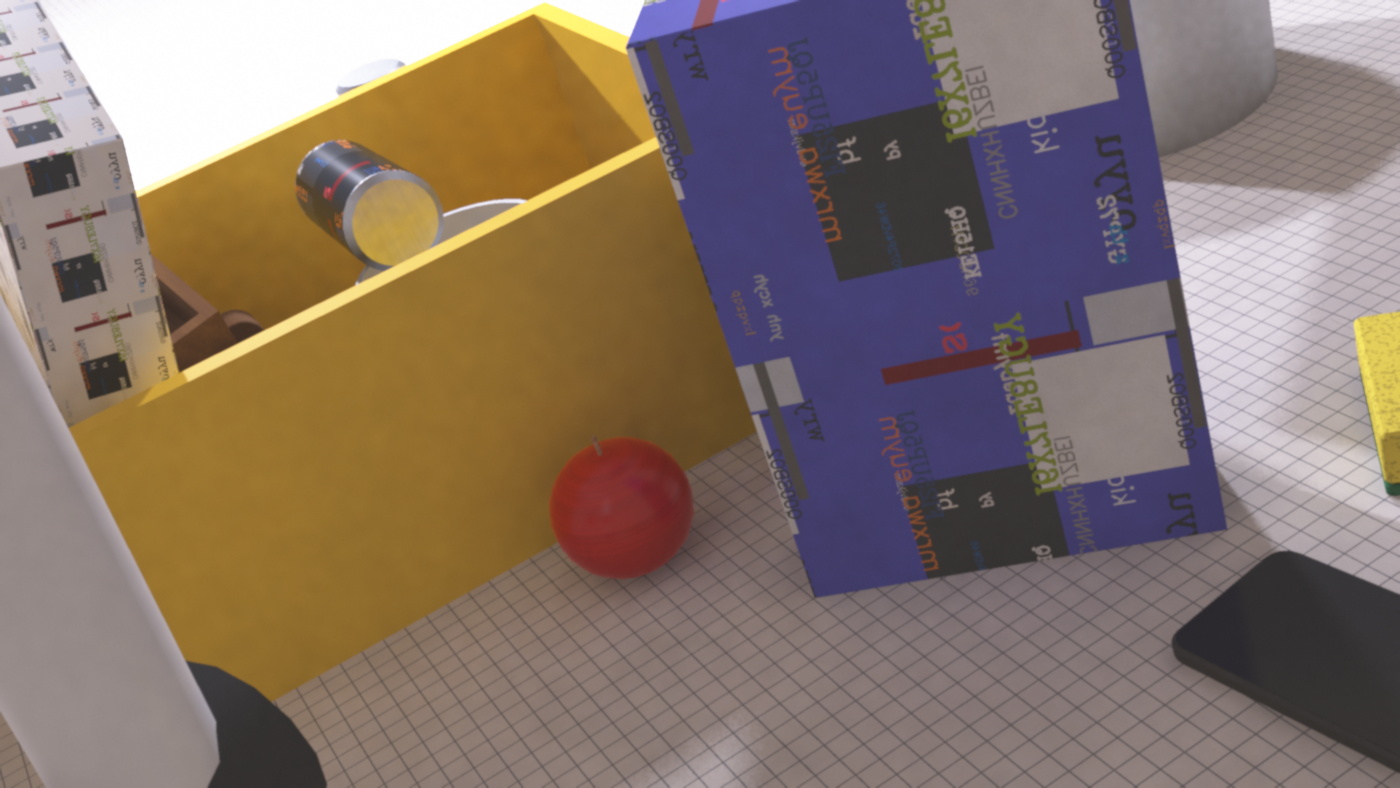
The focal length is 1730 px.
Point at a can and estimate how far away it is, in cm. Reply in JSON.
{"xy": [369, 203], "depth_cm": 88.2}
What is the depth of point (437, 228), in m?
0.90
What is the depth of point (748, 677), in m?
0.75
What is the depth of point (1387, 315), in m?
0.78
